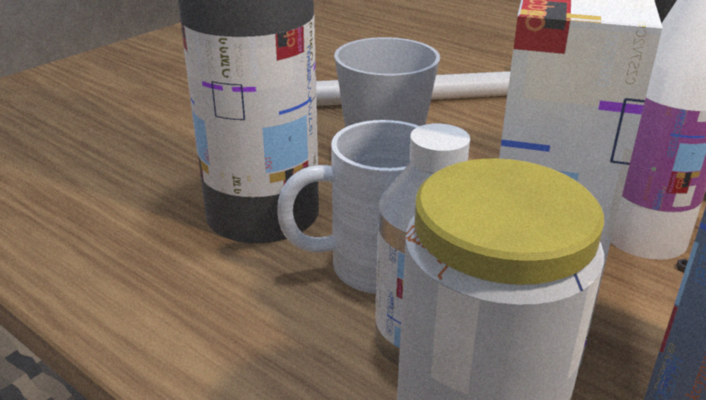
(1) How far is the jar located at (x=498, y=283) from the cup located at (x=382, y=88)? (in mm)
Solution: 304
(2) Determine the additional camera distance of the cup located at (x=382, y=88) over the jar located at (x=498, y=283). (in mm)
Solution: 278
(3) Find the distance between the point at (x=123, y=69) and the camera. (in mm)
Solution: 798
